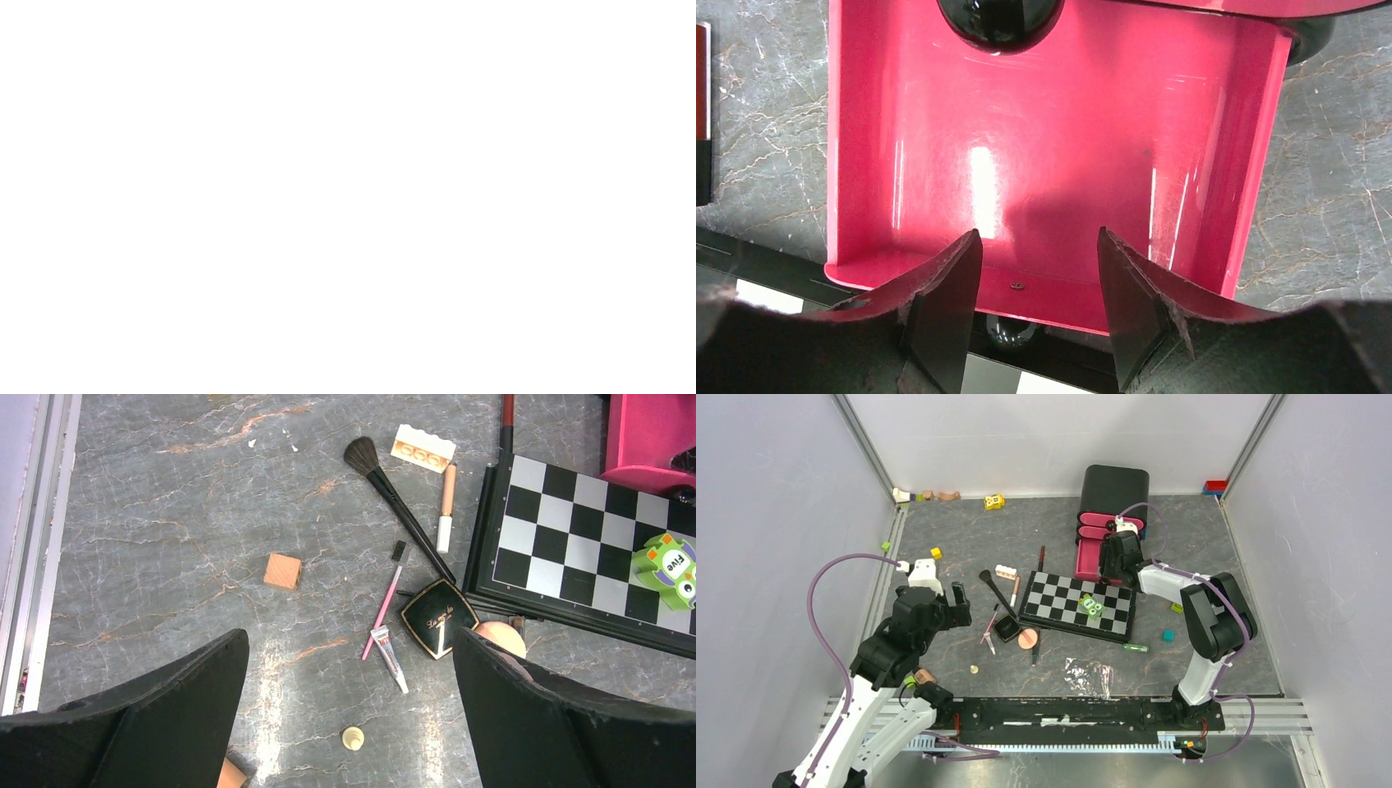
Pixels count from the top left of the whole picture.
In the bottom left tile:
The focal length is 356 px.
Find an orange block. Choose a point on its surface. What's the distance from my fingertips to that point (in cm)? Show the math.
Where the fingertips would meet: at (348, 636), depth ≈ 14.9 cm
Orange block: at (282, 570), depth ≈ 34.1 cm
Ahead = object depth − fingertip depth = 34.1 − 14.9 = 19.2 cm
Right of the fingertips ≈ -6.6 cm
Down from the fingertips ≈ -3.9 cm
Total distance = √(ahead² + right² + down²) = √(19.2² + (-6.6)² + (-3.9)²) = 20.7 cm
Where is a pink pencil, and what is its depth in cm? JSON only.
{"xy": [384, 608], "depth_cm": 36.9}
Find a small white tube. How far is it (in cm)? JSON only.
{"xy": [391, 656], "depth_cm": 35.5}
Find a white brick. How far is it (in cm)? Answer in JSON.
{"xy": [421, 448], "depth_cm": 37.4}
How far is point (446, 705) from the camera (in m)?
0.36
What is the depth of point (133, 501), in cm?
37.0
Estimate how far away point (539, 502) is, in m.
0.37
